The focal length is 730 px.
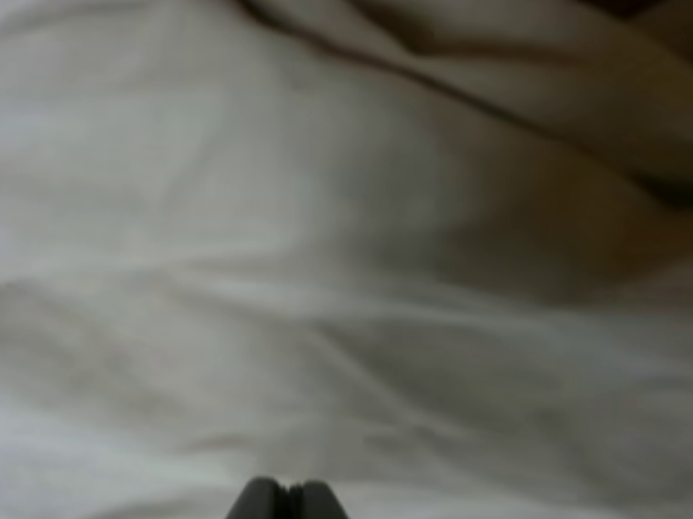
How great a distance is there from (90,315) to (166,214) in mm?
35

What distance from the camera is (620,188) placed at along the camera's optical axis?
119 millimetres

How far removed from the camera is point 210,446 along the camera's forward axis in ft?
0.517

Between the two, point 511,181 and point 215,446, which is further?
point 215,446

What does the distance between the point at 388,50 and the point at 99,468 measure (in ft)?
0.397

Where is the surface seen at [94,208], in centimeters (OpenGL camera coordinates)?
(-5.2, 1.1, -14.5)

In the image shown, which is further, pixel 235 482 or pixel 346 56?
pixel 235 482

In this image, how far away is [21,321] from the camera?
0.528 ft

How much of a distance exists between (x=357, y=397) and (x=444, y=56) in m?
0.067

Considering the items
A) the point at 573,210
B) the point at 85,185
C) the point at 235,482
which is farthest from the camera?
the point at 235,482

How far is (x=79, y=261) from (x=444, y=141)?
0.083 metres

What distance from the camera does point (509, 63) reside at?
12.2cm

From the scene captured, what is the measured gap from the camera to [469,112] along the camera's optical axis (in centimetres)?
12.0

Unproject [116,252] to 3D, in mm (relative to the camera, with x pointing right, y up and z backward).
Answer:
(-48, 1, -148)

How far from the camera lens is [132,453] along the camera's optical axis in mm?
163

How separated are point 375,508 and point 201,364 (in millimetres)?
49

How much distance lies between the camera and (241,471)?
0.161 meters

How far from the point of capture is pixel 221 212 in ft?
0.442

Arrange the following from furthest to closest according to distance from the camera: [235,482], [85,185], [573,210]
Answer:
[235,482]
[85,185]
[573,210]

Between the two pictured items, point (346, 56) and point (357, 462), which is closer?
point (346, 56)

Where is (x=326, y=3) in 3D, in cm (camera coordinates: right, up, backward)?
(-0.4, 4.5, -12.6)

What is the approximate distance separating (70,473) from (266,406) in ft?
0.208

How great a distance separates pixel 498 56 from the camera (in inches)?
4.87
